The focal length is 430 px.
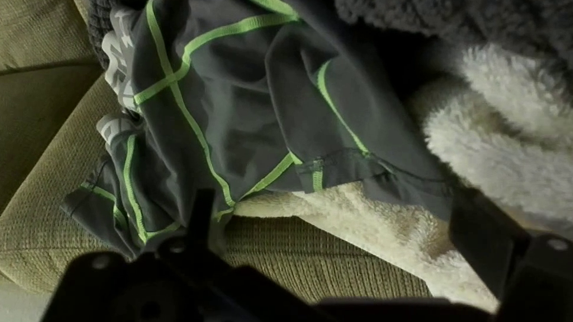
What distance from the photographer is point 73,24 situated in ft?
2.334

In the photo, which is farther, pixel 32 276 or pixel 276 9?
pixel 32 276

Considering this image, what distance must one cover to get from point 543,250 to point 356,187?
0.160m

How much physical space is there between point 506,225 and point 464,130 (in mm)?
31

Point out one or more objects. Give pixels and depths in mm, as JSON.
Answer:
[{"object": "cycling shorts", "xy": [238, 94], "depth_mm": 264}]

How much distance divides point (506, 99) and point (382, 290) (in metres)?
0.282

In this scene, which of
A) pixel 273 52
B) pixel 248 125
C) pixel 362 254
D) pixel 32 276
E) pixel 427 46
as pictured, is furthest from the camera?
pixel 32 276

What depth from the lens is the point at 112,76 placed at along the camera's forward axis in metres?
0.430

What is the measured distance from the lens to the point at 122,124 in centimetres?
38.2

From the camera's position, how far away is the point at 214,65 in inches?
10.27

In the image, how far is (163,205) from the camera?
35.0 centimetres

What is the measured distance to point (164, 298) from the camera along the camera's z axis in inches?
4.44

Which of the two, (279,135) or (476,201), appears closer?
(476,201)

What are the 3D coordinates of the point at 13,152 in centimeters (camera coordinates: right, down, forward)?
(-39.6, -1.2, 60.2)

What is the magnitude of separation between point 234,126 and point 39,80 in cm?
61.4

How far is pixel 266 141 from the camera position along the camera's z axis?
292 mm

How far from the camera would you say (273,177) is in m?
0.306

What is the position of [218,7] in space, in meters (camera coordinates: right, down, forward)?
(-0.042, -0.094, 0.262)
